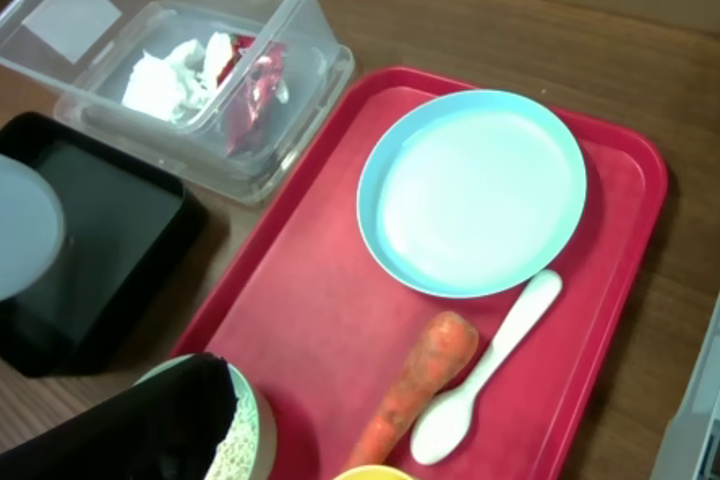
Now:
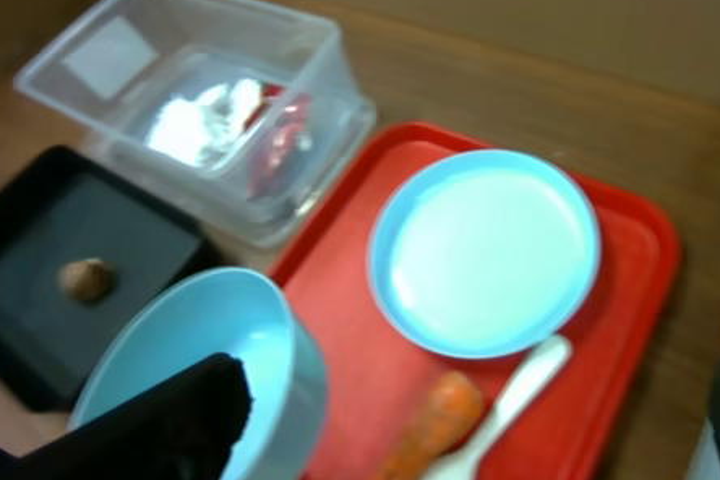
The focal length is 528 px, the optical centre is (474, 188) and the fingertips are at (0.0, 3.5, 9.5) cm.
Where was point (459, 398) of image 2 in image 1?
[455, 336]
